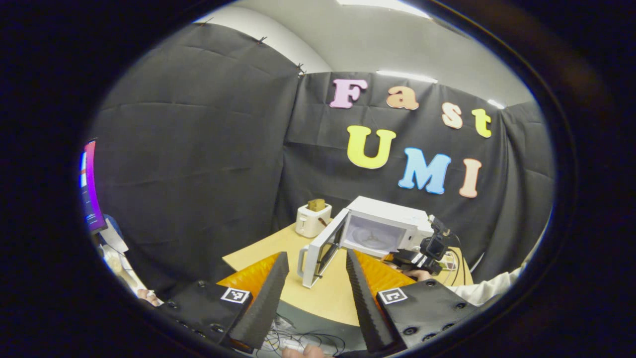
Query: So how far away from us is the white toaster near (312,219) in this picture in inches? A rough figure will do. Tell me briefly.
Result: I'd estimate 33 inches.
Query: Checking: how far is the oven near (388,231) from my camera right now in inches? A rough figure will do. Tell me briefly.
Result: Maybe 28 inches.
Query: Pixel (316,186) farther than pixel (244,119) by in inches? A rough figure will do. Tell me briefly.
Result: 15 inches more distance.
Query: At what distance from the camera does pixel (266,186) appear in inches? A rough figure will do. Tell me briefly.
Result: The camera is 45 inches from pixel (266,186).
